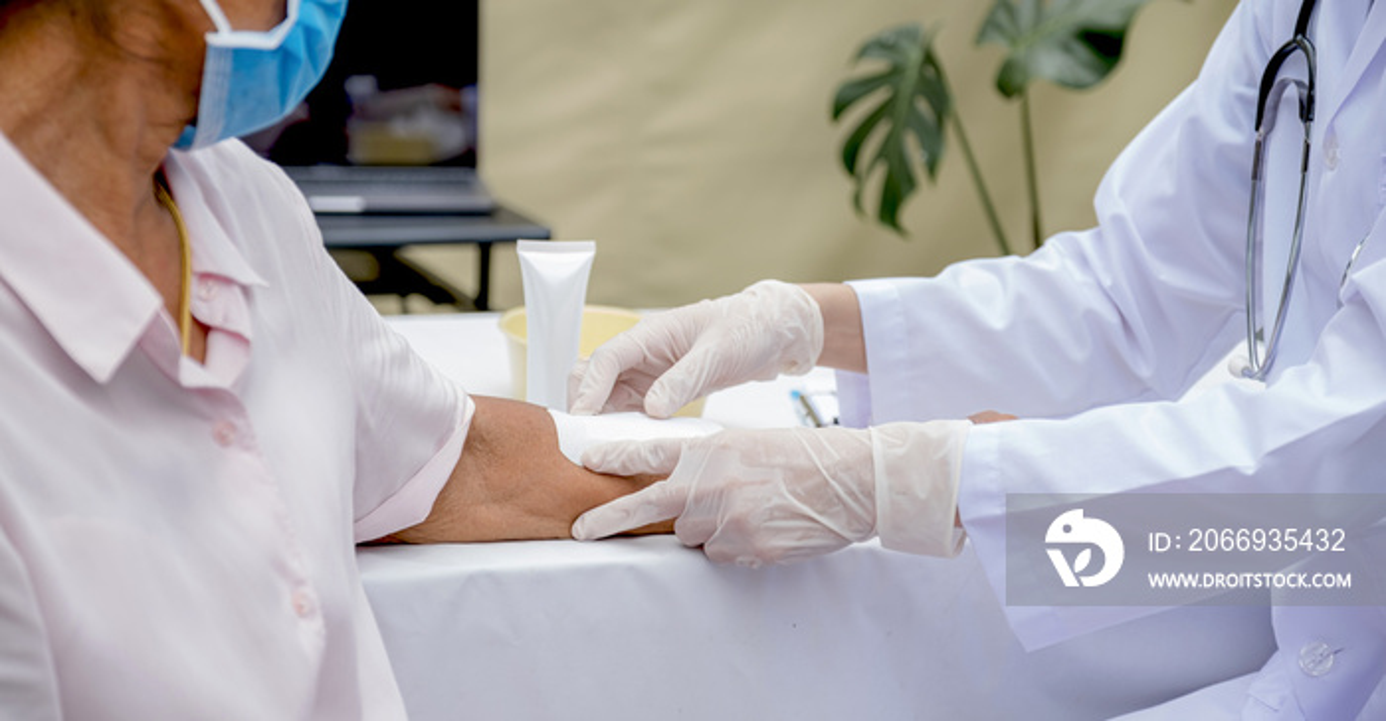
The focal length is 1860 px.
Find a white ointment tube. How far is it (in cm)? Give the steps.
Location: (553, 313)
Endpoints: (547, 407), (559, 242)
Span in the image = sqrt((559 - 547)^2 + (407 - 242)^2) = 165 px
Actual span ≈ 10.7 cm
Distance = focal length * actual span / span in the image = 1860 * 10.7 / 165 = 120.6 cm
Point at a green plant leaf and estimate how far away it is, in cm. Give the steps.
Location: (893, 117)
Endpoints: (884, 222), (903, 26)
Span in the image = sqrt((903 - 884)^2 + (222 - 26)^2) = 197 px
Actual span ≈ 22.2 cm
Distance = focal length * actual span / span in the image = 1860 * 22.2 / 197 = 209.6 cm
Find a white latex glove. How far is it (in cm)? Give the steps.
Location: (791, 488)
Endpoints: (573, 527), (957, 484)
Span in the image = sqrt((957 - 573)^2 + (527 - 484)^2) = 386 px
Actual span ≈ 22.6 cm
Distance = focal length * actual span / span in the image = 1860 * 22.6 / 386 = 108.9 cm
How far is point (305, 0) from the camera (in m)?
0.866
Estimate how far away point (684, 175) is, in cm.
259.5
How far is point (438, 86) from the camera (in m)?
2.092
